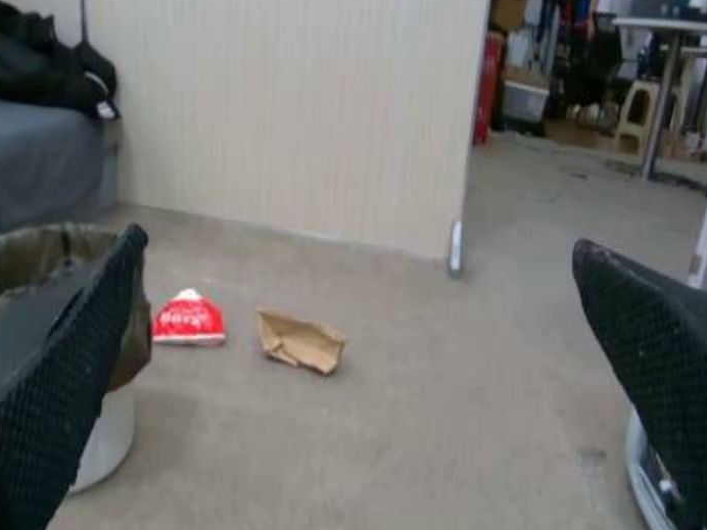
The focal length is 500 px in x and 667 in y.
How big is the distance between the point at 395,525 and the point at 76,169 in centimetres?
120.5

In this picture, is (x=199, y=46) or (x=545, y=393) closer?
(x=545, y=393)

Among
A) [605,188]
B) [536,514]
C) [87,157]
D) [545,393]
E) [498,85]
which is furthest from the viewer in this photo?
[498,85]

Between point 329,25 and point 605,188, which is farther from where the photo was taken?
point 605,188

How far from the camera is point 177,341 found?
3.547 ft

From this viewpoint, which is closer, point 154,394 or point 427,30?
point 154,394

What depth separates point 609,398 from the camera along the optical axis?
1.131 m

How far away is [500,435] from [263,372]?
480mm

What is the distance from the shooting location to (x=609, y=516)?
83.5cm

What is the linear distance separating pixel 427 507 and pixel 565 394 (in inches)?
18.80

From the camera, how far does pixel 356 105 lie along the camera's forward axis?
63.74 inches

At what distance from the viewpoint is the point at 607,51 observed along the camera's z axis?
17.405 ft

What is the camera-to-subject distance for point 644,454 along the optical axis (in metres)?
0.833

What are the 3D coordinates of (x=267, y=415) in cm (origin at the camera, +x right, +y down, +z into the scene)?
(-16.3, 21.2, 93.4)

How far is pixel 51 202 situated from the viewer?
131.9cm

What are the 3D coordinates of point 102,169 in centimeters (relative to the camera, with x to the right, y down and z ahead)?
(-82.1, -23.5, 158.7)

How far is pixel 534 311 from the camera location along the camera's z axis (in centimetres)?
146.3

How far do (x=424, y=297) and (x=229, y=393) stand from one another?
0.668 metres

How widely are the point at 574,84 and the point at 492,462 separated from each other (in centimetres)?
538.9

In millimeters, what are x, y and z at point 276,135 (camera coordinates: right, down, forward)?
(-259, -324, 1661)

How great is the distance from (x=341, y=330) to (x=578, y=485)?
56.5 centimetres

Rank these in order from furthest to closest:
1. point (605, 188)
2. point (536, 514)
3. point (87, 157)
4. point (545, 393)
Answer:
point (605, 188)
point (87, 157)
point (545, 393)
point (536, 514)

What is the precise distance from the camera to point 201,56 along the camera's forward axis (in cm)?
161.4
